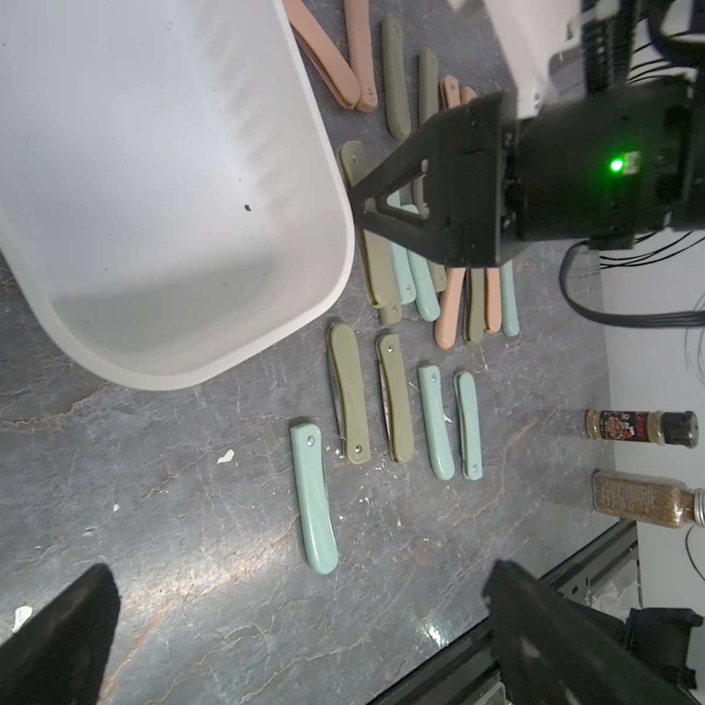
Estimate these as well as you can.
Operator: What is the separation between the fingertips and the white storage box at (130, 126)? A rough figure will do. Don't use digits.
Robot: twenty-three centimetres
